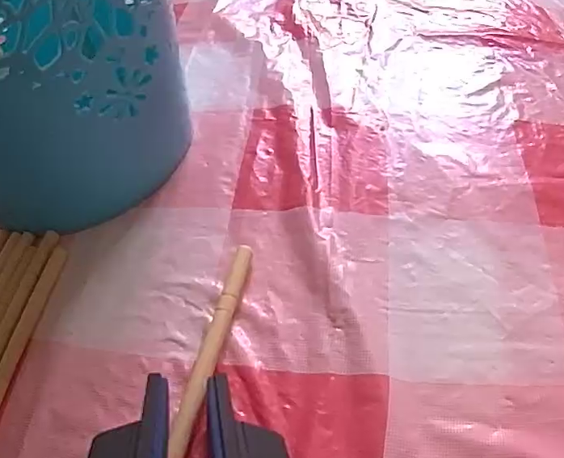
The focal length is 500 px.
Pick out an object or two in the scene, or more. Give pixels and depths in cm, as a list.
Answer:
- pink-checked plastic-covered worktop [472,295]: 14.1 cm

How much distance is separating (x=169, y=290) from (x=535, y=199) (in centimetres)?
13.1

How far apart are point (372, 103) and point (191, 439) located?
147 mm

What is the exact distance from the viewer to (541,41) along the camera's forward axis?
0.748 ft

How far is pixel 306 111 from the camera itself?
0.660 feet

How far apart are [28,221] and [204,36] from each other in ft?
0.465

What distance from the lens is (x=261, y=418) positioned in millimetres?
123

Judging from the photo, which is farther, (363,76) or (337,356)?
(363,76)

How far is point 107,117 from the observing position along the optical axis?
5.71 inches

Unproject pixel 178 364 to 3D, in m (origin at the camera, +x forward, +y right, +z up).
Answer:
(0.135, -0.029, -0.038)

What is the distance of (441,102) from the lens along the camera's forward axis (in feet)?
0.652

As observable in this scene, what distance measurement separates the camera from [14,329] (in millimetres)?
144

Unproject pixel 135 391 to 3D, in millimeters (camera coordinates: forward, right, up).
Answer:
(130, -40, -46)

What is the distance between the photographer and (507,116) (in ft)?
0.629

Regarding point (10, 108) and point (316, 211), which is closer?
point (10, 108)

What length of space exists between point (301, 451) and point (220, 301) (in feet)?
0.170

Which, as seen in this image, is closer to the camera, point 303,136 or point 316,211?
point 316,211

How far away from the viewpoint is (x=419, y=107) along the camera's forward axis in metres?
0.198
